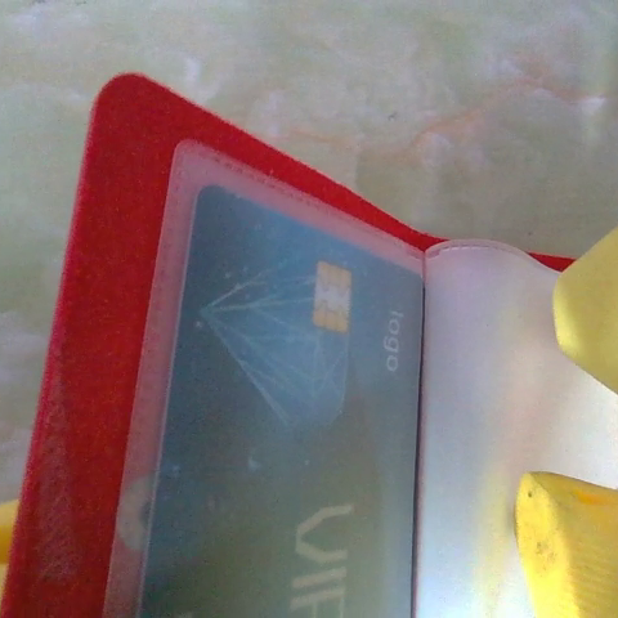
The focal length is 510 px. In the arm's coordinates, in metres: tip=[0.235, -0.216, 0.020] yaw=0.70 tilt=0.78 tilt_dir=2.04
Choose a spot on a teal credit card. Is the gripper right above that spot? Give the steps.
Teal credit card: at (281, 426)
Spot straight below the gripper: (336, 466)
Error right in the picture ≈ -0.014 m
Error up in the picture ≈ 0.007 m
Picture right, in the arm's axes = (cos(yaw), sin(yaw)) = (cos(0.70), sin(0.70)) = (0.765, 0.644)
Picture up, in the arm's axes = (-sin(yaw), cos(yaw)) = (-0.644, 0.765)
Move = error right * picture right + error up * picture up = -0.014 * (0.765, 0.644) + 0.007 * (-0.644, 0.765) = (-0.015, -0.004) m
Goal = tip + move = (0.235, -0.216) + (-0.015, -0.004) = (0.220, -0.220) m
Length of the move = sqrt((-0.015)^2 + (-0.004)^2) = 0.016 m
Lined up (within 0.02 m)? 0.016 < 0.02, so yes
